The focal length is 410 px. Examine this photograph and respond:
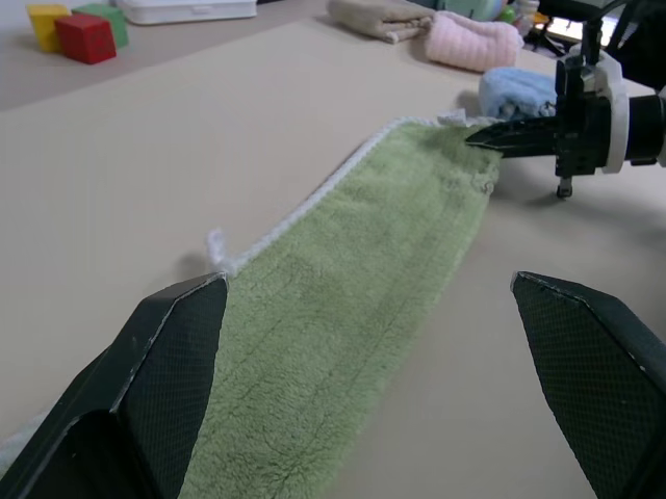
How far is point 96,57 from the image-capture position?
45.3 centimetres

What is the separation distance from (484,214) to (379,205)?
86 mm

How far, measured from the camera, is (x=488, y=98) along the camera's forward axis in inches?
17.42

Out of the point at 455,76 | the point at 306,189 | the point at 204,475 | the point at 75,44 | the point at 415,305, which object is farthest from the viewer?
the point at 455,76

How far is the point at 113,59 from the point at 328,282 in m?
0.416

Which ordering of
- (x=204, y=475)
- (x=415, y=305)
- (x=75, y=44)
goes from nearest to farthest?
(x=204, y=475)
(x=415, y=305)
(x=75, y=44)

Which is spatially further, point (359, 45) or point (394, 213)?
point (359, 45)

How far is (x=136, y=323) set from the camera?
68mm

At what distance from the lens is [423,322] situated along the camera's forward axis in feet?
0.753

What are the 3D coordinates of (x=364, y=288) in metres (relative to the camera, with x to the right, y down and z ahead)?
(0.019, 0.023, 0.243)

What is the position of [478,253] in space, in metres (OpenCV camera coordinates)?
(0.101, 0.002, 0.282)

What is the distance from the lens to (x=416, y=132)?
1.287ft

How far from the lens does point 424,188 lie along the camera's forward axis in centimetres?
33.0

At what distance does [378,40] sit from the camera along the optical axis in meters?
0.651

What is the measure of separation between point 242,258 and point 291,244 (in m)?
0.033

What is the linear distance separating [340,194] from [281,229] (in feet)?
0.206

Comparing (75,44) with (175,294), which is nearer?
(175,294)

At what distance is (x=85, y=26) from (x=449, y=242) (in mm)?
445

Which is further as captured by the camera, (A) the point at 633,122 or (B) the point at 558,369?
(A) the point at 633,122

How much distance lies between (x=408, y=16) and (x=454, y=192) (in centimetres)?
47.4

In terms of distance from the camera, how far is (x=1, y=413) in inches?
6.70

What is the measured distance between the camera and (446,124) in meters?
0.376

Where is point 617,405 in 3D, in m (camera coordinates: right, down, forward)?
(0.046, 0.025, 0.065)
